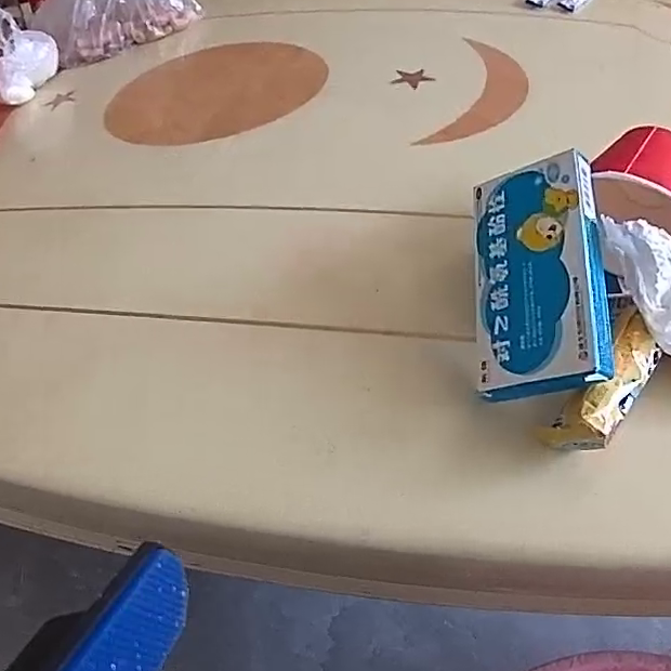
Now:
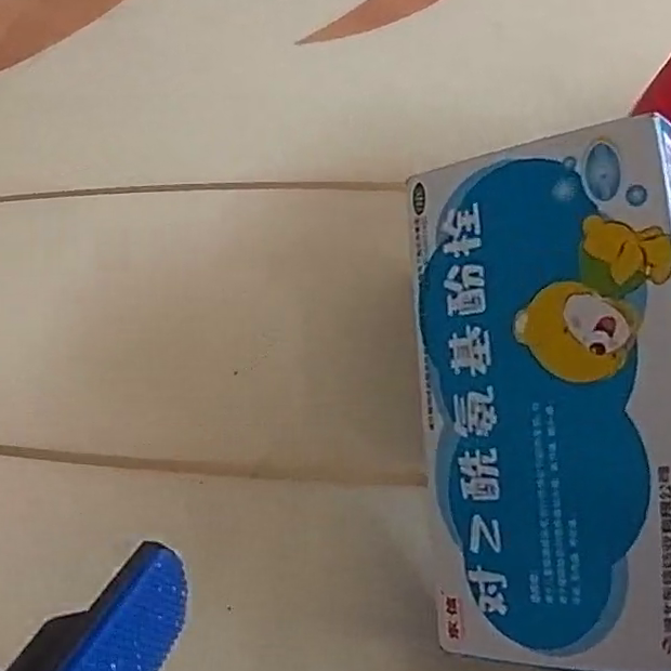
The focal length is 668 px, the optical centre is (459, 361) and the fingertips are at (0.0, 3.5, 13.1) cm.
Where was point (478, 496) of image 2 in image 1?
[498, 307]
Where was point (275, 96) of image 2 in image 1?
[398, 170]
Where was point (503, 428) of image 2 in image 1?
[510, 275]
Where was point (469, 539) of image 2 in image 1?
[493, 328]
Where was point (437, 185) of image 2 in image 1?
[487, 186]
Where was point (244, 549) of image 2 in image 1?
[377, 364]
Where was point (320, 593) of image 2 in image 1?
[419, 385]
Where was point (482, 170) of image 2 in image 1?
[506, 178]
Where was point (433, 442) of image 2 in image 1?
[480, 292]
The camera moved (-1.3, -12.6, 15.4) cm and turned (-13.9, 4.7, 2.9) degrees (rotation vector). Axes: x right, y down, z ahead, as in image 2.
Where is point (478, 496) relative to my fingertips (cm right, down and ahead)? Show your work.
In image 1: (498, 307)
Lens distortion: small
Corrected for the turn = (498, 307) rotated by (13.9, -4.7, -2.9) degrees = (436, 137)
Shift in y = 137 - 496 = -359 px
Pixels from centre = 137 - 361 = -224 px
Depth = (focal length × move down - pixels from centre × move ahead) / shift = (668 × (-12.6) - (-224) × 15.4) / (-359) = (-8416.8 - (-3449.6)) / (-359) = -4967.2 / (-359) = 13.8 cm
Right of the camera = (x - centre x) × depth / focal length = (478 - 459) × 13.8 / 668 = 0.4 cm
Down from the camera = (y - centre y) × depth / focal length = (496 - 361) × 13.8 / 668 = 2.8 cm
From the fingertips = (right, down, depth) - fingertips = (0.4, 2.8, 13.8) - (0.0, 3.5, 13.1) = (0.4, -0.7, 0.7) cm
Would the fingertips close on that exact spot? maybe
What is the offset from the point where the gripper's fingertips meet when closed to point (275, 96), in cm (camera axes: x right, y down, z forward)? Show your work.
In image 1: (398, 170)
Lens distortion: too large to triangulate
Estimated depth ≈ 23.8 cm
Right of the camera ≈ -7.2 cm
Down from the camera ≈ -10.3 cm
From the fingertips = (right, down, depth) - fingertips = (-7.2, -10.3, 23.8) - (0.0, 3.5, 13.1) = (-7.2, -13.8, 10.7) cm
Would the fingertips close on that exact spot? no
